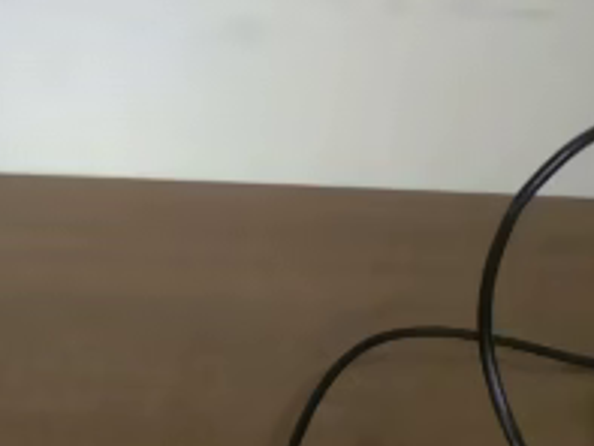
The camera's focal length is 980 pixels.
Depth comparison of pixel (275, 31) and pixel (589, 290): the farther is pixel (275, 31).
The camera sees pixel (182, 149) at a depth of 63.2 cm.
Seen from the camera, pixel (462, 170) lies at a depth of 62.0 cm.
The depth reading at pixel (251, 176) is 63.4 cm.
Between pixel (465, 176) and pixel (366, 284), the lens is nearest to pixel (366, 284).
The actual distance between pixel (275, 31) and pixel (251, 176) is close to 9.4 cm.
